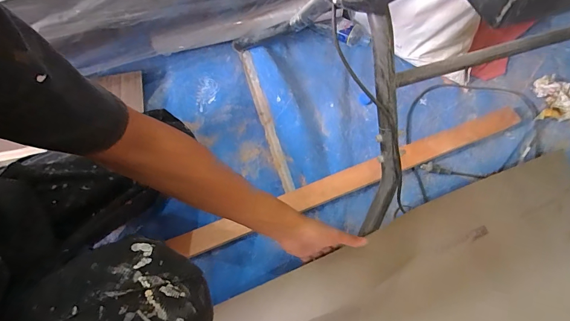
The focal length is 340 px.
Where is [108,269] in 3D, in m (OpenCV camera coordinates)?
(-0.141, 0.087, 0.271)

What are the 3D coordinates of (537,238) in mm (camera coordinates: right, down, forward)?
(531, 164, 710)

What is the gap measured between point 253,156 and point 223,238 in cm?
20.7

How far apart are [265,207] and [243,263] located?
24.7 cm

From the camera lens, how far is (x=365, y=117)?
33.97 inches

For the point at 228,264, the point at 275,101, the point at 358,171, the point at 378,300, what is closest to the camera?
the point at 378,300

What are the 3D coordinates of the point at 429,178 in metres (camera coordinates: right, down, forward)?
(0.334, 0.043, 0.784)

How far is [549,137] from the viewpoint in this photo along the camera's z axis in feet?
2.741

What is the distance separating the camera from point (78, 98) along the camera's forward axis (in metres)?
0.313

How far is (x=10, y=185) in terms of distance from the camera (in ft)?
1.645

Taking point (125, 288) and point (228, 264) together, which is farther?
point (228, 264)

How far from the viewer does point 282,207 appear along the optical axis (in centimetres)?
51.7

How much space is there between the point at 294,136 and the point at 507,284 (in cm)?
53.8

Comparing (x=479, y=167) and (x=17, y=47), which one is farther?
(x=479, y=167)

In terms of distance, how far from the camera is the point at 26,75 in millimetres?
272

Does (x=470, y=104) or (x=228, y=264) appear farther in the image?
(x=470, y=104)

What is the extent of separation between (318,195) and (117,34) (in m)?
0.550

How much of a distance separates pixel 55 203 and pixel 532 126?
103.5 centimetres

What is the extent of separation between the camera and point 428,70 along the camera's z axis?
52.0cm

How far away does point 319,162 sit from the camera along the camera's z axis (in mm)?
798

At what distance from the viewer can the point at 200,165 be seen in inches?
17.45

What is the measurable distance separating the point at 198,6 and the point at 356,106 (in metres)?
0.448

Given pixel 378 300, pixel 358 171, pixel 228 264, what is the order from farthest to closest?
1. pixel 358 171
2. pixel 228 264
3. pixel 378 300
